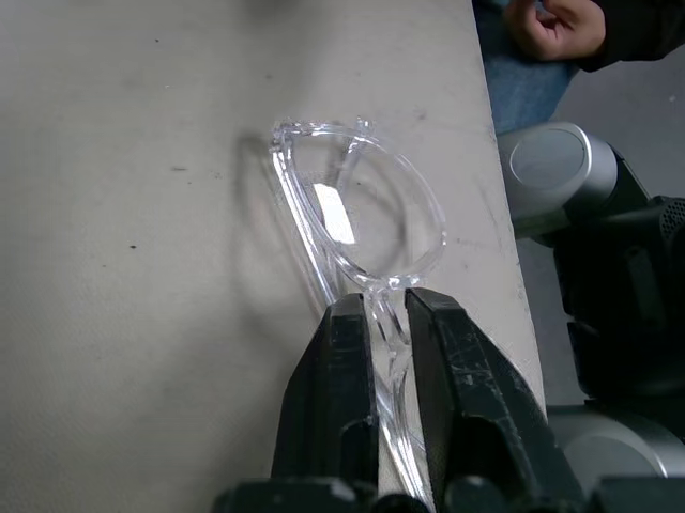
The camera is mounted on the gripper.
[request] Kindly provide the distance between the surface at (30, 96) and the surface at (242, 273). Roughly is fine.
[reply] 8 centimeters
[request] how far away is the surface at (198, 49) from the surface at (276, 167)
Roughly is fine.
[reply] 5 centimeters
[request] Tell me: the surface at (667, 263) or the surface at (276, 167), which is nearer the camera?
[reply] The surface at (276, 167)
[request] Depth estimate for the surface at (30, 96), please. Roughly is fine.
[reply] 12 centimeters
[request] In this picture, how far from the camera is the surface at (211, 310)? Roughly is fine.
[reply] 11 centimeters
